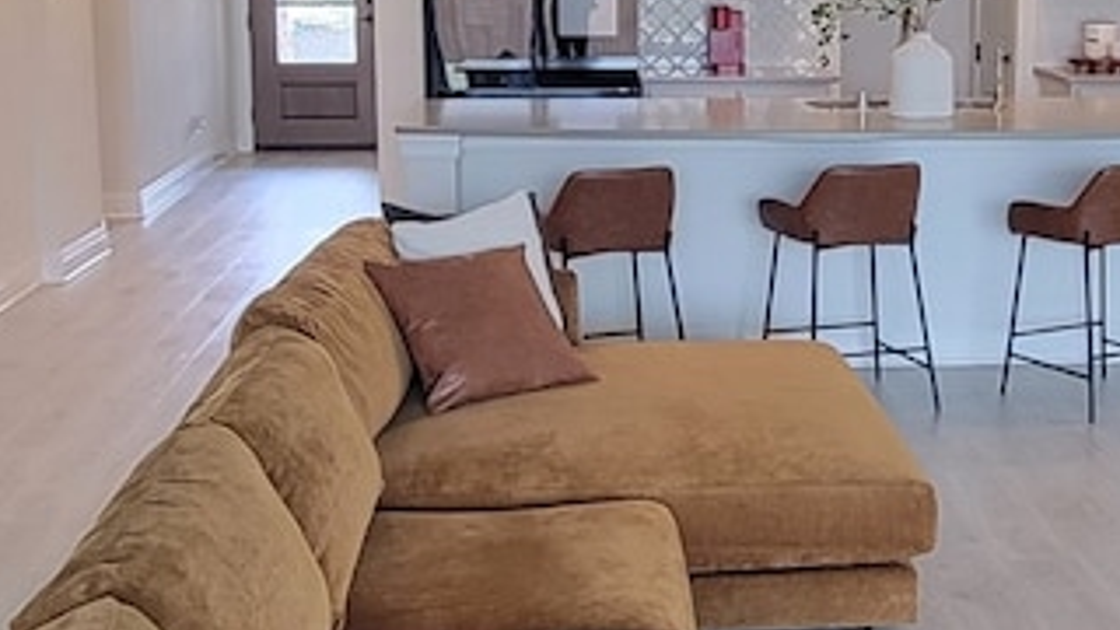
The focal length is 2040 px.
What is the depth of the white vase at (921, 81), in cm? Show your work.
Endpoints: (921, 31), (921, 120)
True span ~ 29.4 cm
Apparent span = 120 - 31 = 89 px
Depth = focal length * true span / apparent span = 2040 * 29.4 / 89 = 673.9 cm
